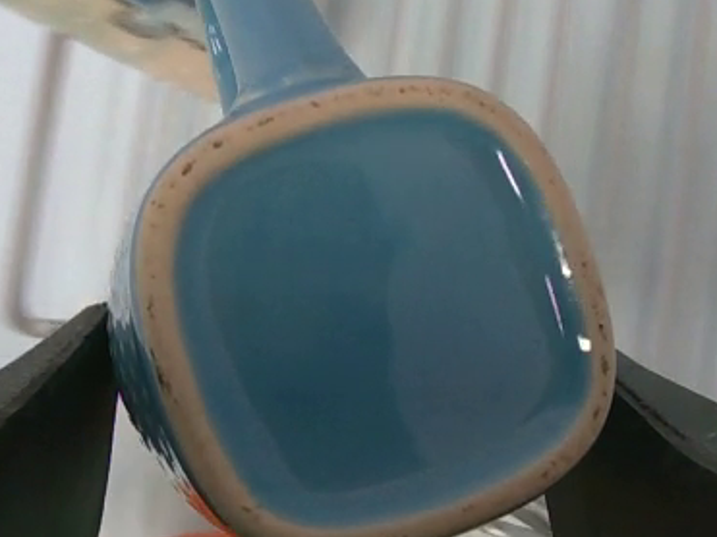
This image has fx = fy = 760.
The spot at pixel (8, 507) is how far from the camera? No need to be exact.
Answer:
It's roughly 9 centimetres from the lens.
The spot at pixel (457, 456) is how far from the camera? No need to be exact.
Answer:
It's roughly 8 centimetres from the lens.
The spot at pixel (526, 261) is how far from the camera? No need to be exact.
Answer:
It's roughly 8 centimetres from the lens.
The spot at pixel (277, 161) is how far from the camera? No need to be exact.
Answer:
It's roughly 8 centimetres from the lens.
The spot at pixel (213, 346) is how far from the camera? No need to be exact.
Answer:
It's roughly 8 centimetres from the lens.
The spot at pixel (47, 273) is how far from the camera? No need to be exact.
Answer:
It's roughly 53 centimetres from the lens.
